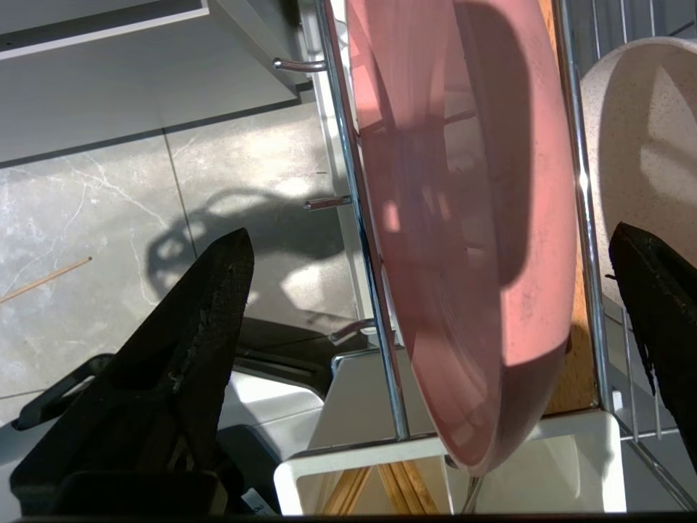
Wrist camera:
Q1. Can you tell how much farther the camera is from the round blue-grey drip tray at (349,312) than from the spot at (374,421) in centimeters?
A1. Can't see any round blue-grey drip tray

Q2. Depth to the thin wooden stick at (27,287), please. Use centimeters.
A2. 88.7

